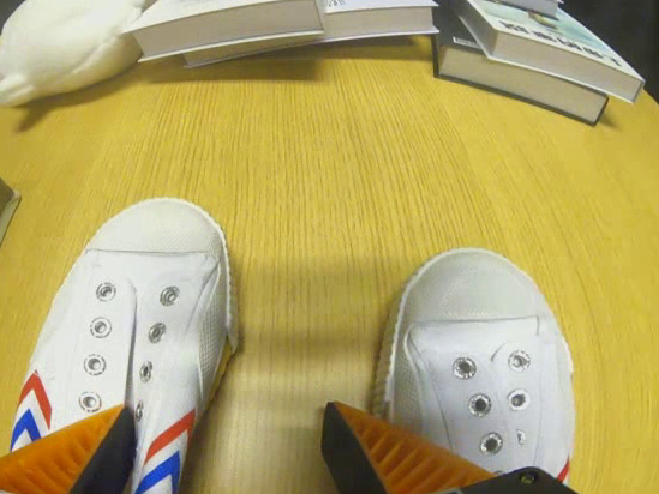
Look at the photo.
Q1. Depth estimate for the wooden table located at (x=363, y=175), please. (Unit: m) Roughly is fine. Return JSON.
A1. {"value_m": 0.25}

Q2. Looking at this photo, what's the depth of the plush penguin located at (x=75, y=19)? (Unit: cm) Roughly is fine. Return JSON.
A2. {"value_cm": 24}

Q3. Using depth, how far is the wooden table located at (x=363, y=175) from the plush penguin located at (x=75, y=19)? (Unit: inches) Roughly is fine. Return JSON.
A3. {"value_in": 12}

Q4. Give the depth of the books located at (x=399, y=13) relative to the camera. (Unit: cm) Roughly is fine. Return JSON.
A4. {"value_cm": 29}

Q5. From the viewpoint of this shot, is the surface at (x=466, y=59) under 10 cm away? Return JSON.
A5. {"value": false}

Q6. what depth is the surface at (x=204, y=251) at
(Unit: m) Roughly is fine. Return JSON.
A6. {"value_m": 0.16}

